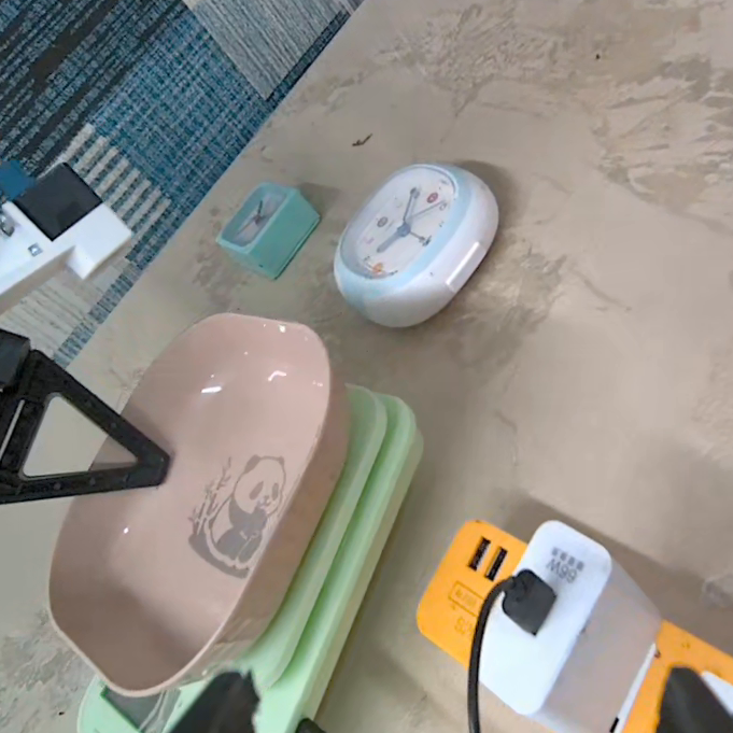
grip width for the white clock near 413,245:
10.4 cm
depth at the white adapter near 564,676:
21.1 cm
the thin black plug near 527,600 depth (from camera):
21.1 cm
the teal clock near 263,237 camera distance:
53.7 cm
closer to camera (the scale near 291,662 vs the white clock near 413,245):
The scale
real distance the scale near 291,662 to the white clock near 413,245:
22.6 cm
